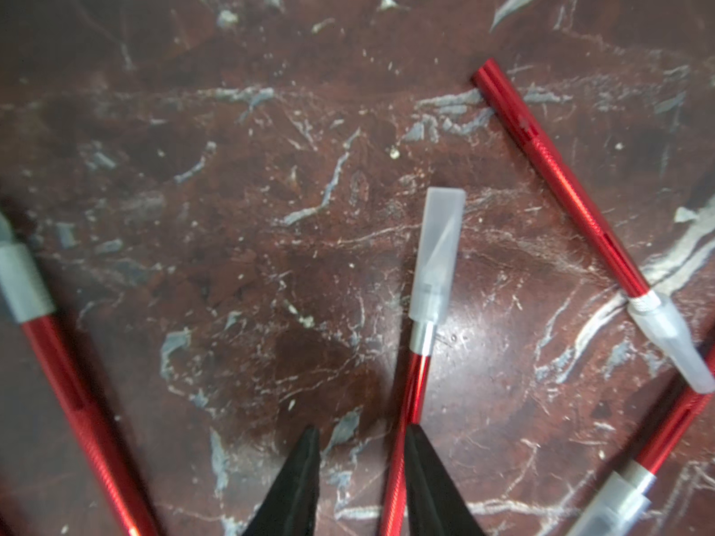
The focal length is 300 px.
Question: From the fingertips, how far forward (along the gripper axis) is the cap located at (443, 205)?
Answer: 35 mm

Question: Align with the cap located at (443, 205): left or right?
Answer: Right

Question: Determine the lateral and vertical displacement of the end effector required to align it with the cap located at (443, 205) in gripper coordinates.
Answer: 28 mm right, 60 mm up

